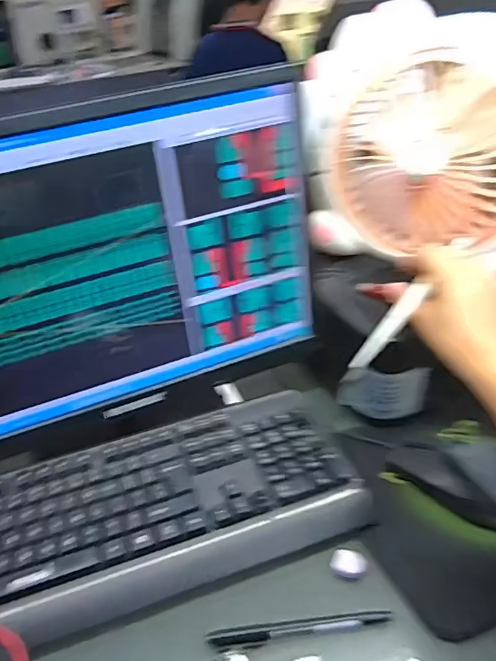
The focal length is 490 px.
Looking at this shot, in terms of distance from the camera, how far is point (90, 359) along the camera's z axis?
74.5 cm

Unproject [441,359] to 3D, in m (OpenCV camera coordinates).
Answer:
(0.152, 0.022, 0.432)

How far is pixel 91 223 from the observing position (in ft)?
1.364

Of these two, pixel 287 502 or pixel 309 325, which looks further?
pixel 309 325

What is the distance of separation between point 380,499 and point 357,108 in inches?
15.67

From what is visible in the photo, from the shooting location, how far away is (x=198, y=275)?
47.4cm

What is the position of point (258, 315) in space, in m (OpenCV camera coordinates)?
(0.005, -0.017, 0.523)

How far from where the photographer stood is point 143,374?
50.3cm

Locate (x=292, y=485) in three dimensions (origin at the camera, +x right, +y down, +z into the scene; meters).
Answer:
(0.036, 0.141, 0.467)

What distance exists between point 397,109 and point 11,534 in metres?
0.546

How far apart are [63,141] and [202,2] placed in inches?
86.68

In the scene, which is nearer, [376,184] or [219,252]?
[219,252]

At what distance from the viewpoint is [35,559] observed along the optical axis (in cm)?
39.7

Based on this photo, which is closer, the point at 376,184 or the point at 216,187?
the point at 216,187

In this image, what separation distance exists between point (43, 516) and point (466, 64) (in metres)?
0.553

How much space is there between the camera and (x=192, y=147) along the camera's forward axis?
42.7cm

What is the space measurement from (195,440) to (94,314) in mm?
161

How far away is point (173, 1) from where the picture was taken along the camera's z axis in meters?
2.401

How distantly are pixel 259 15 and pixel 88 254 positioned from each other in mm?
1512

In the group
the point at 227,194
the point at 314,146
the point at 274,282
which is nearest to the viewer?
the point at 227,194

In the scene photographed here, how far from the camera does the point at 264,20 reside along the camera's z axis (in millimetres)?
1585

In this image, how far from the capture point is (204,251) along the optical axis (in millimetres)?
468

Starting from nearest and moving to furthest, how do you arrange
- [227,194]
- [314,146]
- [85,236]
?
1. [85,236]
2. [227,194]
3. [314,146]
